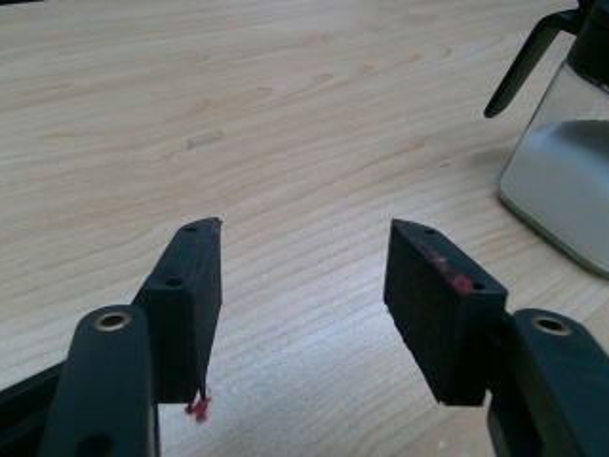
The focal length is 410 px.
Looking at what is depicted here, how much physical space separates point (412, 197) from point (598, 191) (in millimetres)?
72

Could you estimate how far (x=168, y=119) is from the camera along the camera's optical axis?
237mm

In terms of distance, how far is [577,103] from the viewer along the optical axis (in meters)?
0.169

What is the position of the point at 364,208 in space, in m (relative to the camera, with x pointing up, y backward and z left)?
(0.009, -0.198, -0.028)

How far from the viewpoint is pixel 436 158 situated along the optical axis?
0.233m

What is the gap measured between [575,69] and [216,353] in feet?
0.558

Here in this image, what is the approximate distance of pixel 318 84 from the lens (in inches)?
11.11

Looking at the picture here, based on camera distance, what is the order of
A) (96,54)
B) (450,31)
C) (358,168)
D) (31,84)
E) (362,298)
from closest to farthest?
(362,298), (358,168), (31,84), (96,54), (450,31)

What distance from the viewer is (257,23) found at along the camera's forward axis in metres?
0.354

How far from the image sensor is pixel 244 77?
0.282 m

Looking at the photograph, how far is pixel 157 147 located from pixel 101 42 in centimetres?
15.2

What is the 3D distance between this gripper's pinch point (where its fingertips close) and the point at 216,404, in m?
0.056

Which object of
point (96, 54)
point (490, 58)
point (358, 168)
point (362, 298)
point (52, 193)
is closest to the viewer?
point (362, 298)

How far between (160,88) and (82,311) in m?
0.170

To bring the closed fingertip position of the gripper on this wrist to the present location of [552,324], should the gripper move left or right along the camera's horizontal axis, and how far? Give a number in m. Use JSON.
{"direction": "right", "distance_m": 0.041}

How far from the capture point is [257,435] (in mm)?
122

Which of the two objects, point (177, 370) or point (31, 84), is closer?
point (177, 370)

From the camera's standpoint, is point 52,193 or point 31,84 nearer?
point 52,193

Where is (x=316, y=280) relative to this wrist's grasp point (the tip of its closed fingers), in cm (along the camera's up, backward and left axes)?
(-1.3, -5.1, -0.6)

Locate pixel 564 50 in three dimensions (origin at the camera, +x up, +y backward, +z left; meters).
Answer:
(0.147, -0.361, -0.213)

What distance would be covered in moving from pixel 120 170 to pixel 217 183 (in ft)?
0.165

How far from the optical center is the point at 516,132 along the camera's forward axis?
0.855 ft

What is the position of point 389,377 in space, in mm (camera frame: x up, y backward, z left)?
(-50, -140, -28)

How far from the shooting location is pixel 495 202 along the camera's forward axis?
8.31 inches

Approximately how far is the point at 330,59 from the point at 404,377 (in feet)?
0.811

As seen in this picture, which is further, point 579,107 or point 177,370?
point 579,107

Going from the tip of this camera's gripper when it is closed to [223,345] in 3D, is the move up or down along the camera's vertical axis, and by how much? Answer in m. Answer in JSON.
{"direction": "down", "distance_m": 0.033}
